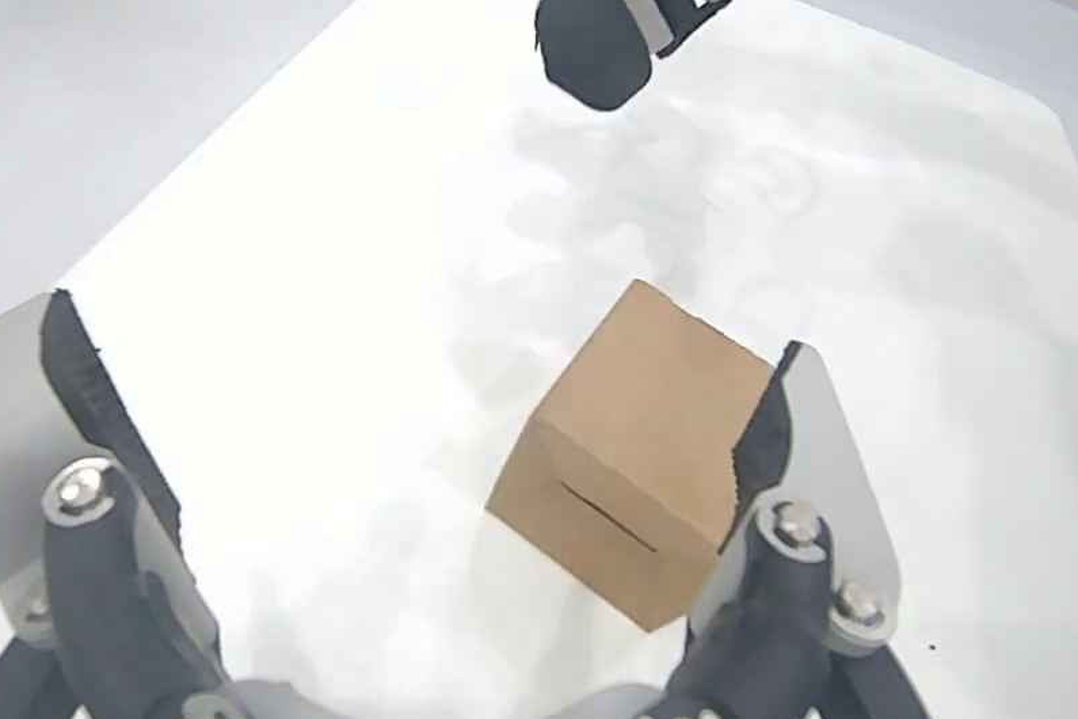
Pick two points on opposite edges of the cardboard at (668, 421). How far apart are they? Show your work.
True size ≈ 10.7 cm
Endpoints: (571, 571), (724, 335)
Apparent size = sqrt((724 - 571)^2 + (571 - 335)^2) = 281 px
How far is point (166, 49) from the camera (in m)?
1.46
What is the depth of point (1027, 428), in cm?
34.2
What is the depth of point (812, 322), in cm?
36.6
